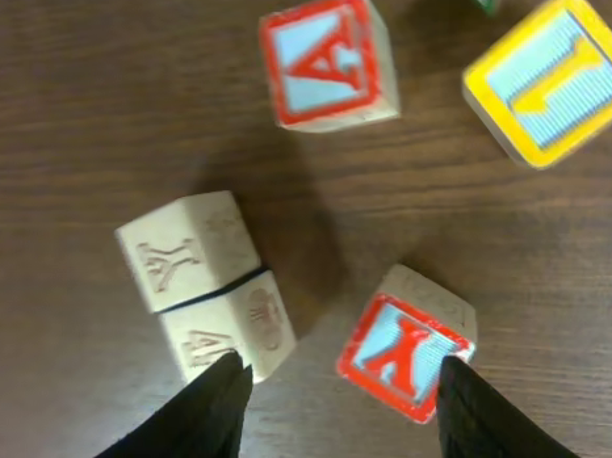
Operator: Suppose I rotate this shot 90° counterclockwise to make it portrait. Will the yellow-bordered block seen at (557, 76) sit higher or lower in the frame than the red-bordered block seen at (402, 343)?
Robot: higher
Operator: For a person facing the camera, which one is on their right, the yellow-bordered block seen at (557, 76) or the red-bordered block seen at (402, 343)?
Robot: the red-bordered block
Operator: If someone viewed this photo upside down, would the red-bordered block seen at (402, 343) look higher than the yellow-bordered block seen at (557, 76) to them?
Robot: yes
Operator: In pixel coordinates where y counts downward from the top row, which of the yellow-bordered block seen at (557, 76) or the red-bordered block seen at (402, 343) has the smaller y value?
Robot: the yellow-bordered block
